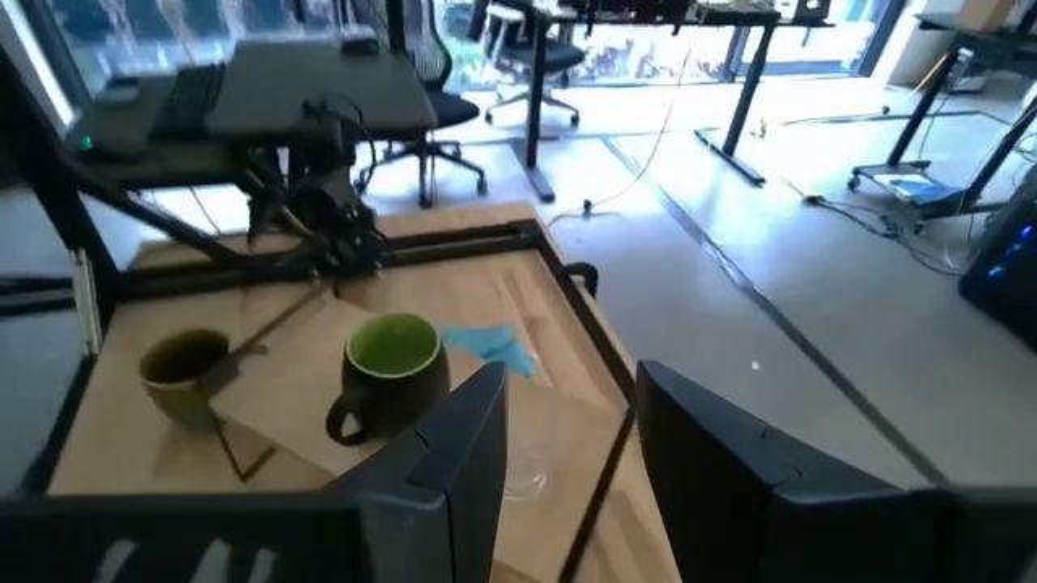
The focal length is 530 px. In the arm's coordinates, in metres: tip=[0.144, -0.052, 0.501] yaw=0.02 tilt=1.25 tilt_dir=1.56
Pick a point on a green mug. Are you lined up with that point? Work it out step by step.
Green mug: pixel (394, 361)
Spot straight below the gripper: below the picture
Error right in the picture ≈ -0.119 m
Error up in the picture ≈ 0.289 m
Picture right, in the arm's axes = (cos(yaw), sin(yaw)) = (cos(0.02), sin(0.02)) = (1.000, 0.020)
Picture up, in the arm's axes = (-sin(yaw), cos(yaw)) = (-0.020, 1.000)
Move = error right × picture right + error up × picture up = -0.119 × (1.000, 0.020) + 0.289 × (-0.020, 1.000) = (-0.125, 0.287) m
Target = tip + move = (0.144, -0.052) + (-0.125, 0.287) = (0.019, 0.235) m
Length of the move = √((-0.125)² + 0.287²) = 0.313 m
Lined up (within 0.02 m)? 0.313 ≥ 0.02, so no
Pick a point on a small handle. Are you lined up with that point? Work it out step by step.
Small handle: pixel (344, 407)
Spot straight below the gripper: below the picture
Error right in the picture ≈ -0.148 m
Error up in the picture ≈ 0.217 m
Picture right, in the arm's axes = (cos(yaw), sin(yaw)) = (cos(0.02), sin(0.02)) = (1.000, 0.020)
Picture up, in the arm's axes = (-sin(yaw), cos(yaw)) = (-0.020, 1.000)
Move = error right × picture right + error up × picture up = -0.148 × (1.000, 0.020) + 0.217 × (-0.020, 1.000) = (-0.152, 0.214) m
Target = tip + move = (0.144, -0.052) + (-0.152, 0.214) = (-0.008, 0.162) m
Length of the move = √((-0.152)² + 0.214²) = 0.262 m
Lined up (within 0.02 m)? 0.262 ≥ 0.02, so no
